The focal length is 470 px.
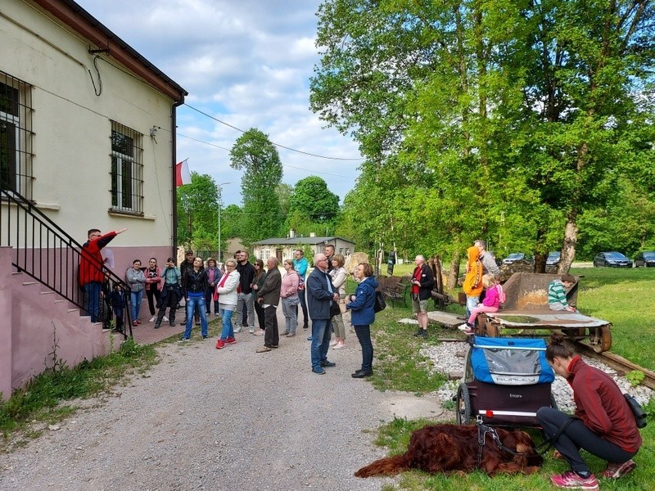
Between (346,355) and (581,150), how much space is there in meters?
14.2

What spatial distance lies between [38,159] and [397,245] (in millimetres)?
17486

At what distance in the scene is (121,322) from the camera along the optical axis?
9016 millimetres

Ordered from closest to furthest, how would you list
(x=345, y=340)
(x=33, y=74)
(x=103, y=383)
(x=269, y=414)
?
(x=269, y=414) < (x=103, y=383) < (x=33, y=74) < (x=345, y=340)

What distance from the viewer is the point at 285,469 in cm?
405

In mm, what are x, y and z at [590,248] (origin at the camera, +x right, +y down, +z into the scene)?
(28251, 308, 50969)

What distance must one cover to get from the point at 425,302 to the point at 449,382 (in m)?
3.49

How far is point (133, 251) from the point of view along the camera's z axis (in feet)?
35.9

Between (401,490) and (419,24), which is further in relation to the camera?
(419,24)

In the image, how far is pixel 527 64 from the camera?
57.9 feet

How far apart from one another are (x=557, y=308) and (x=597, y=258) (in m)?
43.4

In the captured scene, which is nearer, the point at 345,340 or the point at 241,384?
the point at 241,384

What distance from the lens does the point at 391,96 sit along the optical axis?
2153 centimetres

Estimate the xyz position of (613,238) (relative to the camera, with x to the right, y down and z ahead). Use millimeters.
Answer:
(27962, -680, 46406)

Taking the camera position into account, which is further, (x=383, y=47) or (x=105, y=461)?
(x=383, y=47)

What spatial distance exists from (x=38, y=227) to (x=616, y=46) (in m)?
19.8

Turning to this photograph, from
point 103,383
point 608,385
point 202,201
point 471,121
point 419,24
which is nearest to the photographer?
point 608,385

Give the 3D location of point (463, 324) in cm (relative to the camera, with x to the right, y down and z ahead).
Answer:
(289, 168, 1012)

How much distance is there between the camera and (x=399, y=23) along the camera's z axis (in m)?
20.6

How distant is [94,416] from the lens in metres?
5.37

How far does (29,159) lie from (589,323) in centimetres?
914

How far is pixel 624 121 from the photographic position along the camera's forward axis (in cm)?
1803

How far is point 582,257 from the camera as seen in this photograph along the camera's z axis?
56.7m
